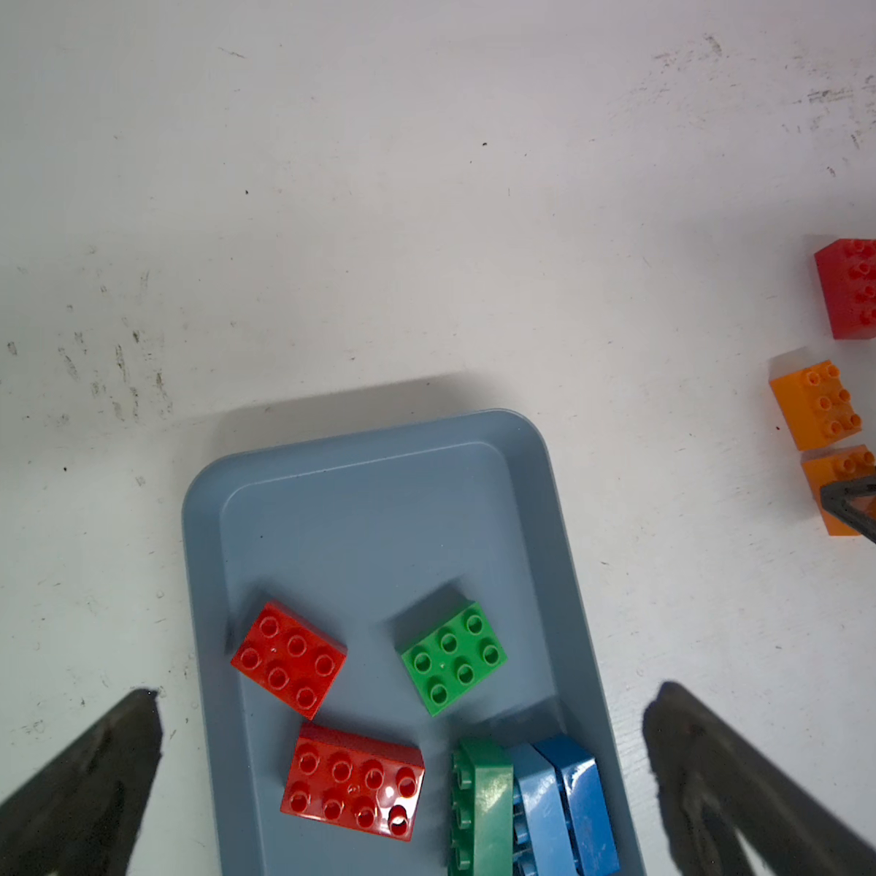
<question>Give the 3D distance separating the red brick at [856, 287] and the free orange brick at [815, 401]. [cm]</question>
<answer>I'd say 9.6 centimetres.</answer>
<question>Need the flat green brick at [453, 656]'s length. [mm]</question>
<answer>That's around 47 millimetres.</answer>
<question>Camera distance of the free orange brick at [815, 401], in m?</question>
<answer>Depth: 0.314 metres.</answer>
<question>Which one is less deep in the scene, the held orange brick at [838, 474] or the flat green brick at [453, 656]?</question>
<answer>The flat green brick is nearer.</answer>
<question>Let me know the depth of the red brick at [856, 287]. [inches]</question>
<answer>Estimated at 13.4 inches.</answer>
